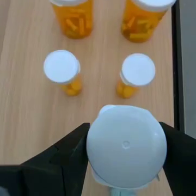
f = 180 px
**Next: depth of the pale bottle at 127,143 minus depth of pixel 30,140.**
-4.1 in

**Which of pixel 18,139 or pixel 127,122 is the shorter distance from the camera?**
Pixel 127,122

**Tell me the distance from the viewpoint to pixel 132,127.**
3.2 in

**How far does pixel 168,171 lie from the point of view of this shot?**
3.4 in

